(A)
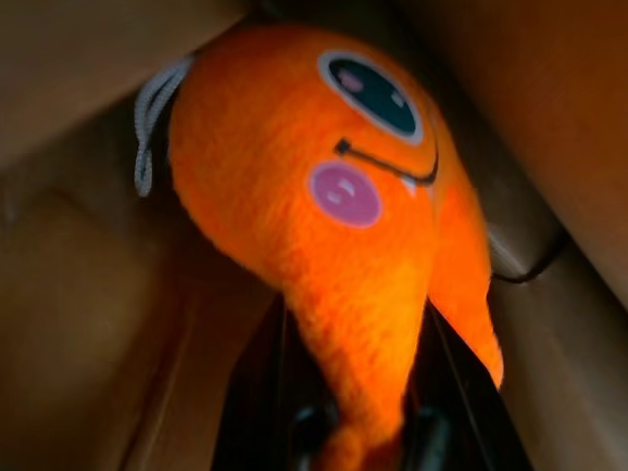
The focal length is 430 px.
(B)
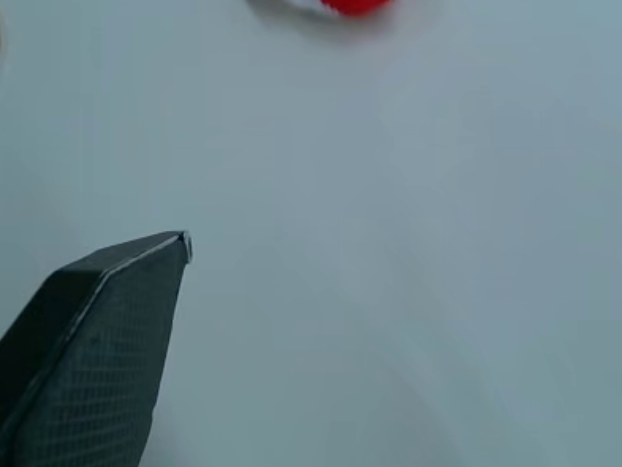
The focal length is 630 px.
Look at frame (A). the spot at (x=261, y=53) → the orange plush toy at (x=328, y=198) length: 0.035 m
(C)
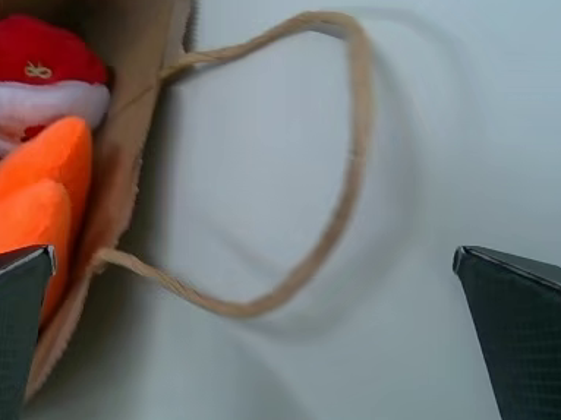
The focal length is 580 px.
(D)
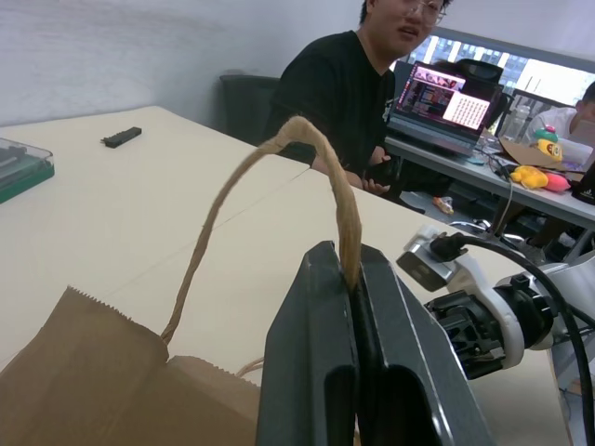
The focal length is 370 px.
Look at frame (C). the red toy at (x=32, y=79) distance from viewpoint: 0.195 m
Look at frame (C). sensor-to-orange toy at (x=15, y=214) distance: 0.161 m
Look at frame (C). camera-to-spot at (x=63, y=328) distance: 0.147 m
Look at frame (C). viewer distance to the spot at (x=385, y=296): 0.118 m
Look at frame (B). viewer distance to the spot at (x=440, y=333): 0.159 m
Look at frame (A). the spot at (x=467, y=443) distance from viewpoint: 0.063 m
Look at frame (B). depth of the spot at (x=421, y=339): 0.158 m
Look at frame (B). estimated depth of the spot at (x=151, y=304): 0.088 m
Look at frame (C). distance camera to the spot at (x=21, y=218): 0.160 m
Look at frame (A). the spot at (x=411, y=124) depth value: 0.090 m
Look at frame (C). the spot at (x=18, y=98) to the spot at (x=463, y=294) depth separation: 0.083 m
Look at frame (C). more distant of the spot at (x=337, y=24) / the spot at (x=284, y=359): The spot at (x=337, y=24)
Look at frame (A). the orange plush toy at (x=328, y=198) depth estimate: 0.071 m
